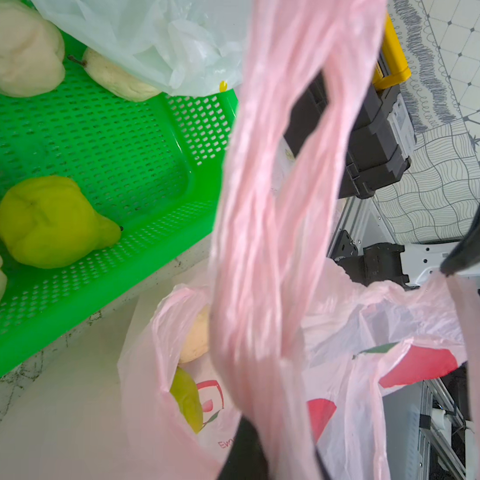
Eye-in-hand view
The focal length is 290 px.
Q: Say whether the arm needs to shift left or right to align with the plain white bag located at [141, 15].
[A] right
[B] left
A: [B]
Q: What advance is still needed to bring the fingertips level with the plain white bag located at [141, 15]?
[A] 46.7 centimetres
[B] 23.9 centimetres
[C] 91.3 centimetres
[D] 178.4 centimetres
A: [B]
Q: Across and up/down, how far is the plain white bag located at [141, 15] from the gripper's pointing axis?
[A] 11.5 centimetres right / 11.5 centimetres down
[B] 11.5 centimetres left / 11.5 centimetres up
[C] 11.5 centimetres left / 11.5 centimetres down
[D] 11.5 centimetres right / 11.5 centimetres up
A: [B]
